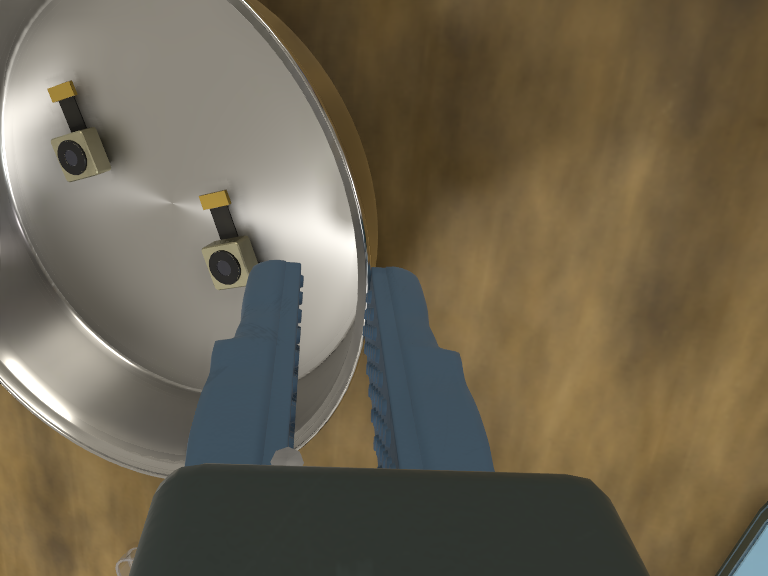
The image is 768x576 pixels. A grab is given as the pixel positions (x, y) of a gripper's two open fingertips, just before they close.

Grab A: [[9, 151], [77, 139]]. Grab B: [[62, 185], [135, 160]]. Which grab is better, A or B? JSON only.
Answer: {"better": "B", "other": "finger_hits_object"}

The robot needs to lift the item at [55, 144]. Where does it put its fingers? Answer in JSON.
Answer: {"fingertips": [[46, 165], [134, 139]]}

